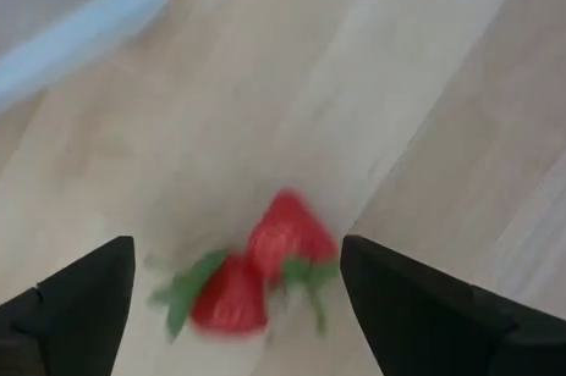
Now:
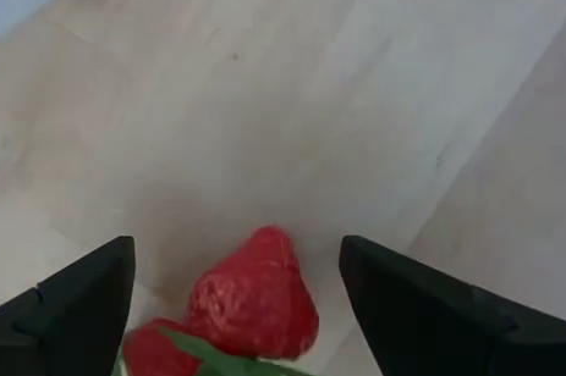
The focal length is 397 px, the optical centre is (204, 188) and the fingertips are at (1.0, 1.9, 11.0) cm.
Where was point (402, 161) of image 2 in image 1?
[346, 172]
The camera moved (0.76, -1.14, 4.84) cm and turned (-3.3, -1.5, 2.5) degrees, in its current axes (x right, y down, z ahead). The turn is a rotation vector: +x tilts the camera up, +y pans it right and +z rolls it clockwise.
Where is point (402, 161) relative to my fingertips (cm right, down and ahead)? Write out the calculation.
Same point in image 1: (346, 172)
Lens distortion: small
Corrected for the turn = (346, 172) rotated by (3.3, 1.5, -2.5) degrees = (357, 142)
Parallax in x = 357 - 402 = -45 px
Pixels from centre = 357 - 204 = 153 px
Depth = (focal length * move right - pixels from centre * move ahead) / parallax = (397 * 0.76 - 153 * 4.84) / (-45) = (301.72 - 740.52) / (-45) = -438.8 / (-45) = 9.8 cm
Right of the camera = (x - centre x) * depth / focal length = (402 - 204) * 9.8 / 397 = 4.9 cm
Down from the camera = (y - centre y) * depth / focal length = (161 - 188) * 9.8 / 397 = -0.7 cm
From the fingertips = (right, down, depth) - fingertips = (4.9, -0.7, 9.8) - (1.0, 1.9, 11.0) = (3.9, -2.6, -1.2) cm
Between the fingers? no
